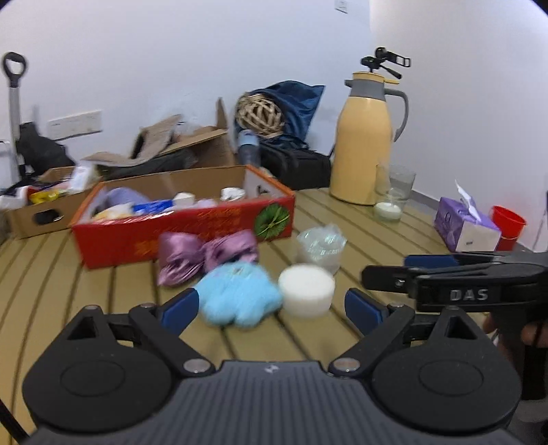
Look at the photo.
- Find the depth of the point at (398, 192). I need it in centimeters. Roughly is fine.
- 45 cm
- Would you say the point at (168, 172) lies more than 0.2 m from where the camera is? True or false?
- True
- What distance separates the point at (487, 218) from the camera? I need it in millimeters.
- 359 mm
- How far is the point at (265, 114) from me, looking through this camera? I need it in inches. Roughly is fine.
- 36 in
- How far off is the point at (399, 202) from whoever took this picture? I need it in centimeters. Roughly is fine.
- 46 cm
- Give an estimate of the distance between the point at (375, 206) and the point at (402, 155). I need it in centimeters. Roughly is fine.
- 157 cm
